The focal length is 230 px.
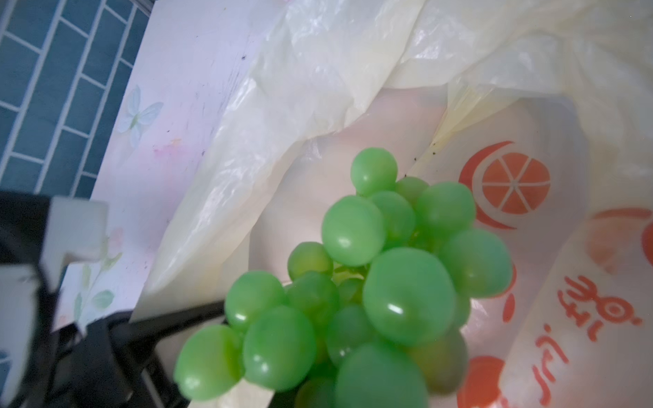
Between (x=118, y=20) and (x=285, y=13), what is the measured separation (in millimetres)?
567

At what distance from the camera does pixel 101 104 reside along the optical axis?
17.92 inches

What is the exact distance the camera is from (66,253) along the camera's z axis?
0.380ft

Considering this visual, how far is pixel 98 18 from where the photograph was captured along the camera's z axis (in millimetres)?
437

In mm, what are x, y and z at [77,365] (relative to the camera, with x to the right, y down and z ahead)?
(-129, 78, 121)

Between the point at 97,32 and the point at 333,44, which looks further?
the point at 97,32

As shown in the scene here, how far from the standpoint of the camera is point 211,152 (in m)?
0.13

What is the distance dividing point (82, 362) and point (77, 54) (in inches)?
21.01

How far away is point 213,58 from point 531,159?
1.361 ft

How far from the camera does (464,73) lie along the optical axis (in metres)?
0.12

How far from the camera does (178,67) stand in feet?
1.29

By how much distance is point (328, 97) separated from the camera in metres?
0.12

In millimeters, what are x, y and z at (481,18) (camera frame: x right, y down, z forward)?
(62, -70, 95)

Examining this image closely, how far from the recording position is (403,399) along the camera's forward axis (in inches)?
2.32

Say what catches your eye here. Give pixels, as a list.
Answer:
- grapes (373, 285)

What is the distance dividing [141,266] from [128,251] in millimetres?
41

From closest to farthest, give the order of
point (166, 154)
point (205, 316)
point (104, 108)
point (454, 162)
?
point (205, 316), point (454, 162), point (166, 154), point (104, 108)

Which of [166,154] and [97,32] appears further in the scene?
[97,32]
